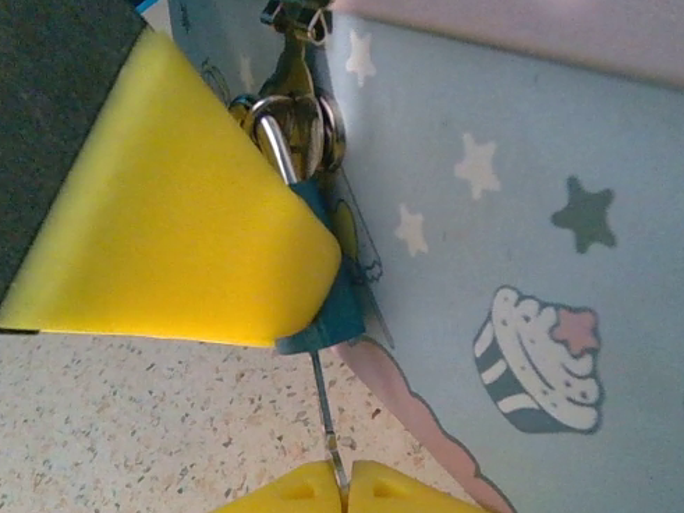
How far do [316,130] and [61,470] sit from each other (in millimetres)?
187

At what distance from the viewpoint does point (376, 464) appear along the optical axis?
0.086m

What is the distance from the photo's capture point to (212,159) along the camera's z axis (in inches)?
2.44

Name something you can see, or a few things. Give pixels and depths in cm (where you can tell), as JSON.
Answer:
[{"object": "blue padlock", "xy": [343, 299], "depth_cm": 8.5}, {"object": "key", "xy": [326, 410]}]

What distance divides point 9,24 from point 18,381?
246 mm

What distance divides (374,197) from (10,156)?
44mm

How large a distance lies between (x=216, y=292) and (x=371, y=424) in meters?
0.108

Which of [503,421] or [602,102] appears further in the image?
[503,421]

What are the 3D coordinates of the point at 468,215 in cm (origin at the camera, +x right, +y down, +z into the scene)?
(1.4, -0.5, 6.3)

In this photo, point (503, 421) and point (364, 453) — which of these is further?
point (364, 453)

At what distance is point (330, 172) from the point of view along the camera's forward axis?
0.279 feet

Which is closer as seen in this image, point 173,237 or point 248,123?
point 173,237

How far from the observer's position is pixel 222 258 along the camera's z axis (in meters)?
0.066

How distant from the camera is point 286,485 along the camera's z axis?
79 mm

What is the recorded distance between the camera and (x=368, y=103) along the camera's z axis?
0.073 meters

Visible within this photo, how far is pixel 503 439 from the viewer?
68mm

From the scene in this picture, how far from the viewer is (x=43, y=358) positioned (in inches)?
9.99

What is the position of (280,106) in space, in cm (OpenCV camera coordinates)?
(-1.0, -2.3, 8.6)
